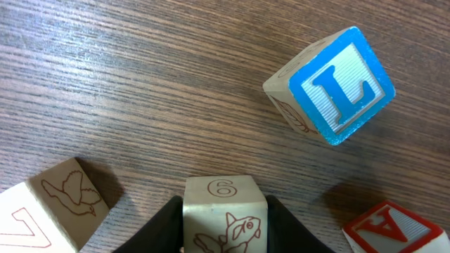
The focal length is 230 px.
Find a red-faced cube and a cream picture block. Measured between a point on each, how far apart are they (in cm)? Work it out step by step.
Red-faced cube: at (389, 230), depth ~ 10.2 cm
Cream picture block: at (223, 203), depth ~ 8.2 cm
Gap in the image plane ~ 7.8 cm
Depth gap = 10.2 - 8.2 = 2.0 cm
Distance = sqrt(gap in the image plane**2 + depth gap**2) = sqrt(7.8**2 + 2.0**2) = 8.1 cm
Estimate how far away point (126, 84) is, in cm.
10.1
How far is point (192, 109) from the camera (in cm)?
10.5
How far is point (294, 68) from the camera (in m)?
0.084
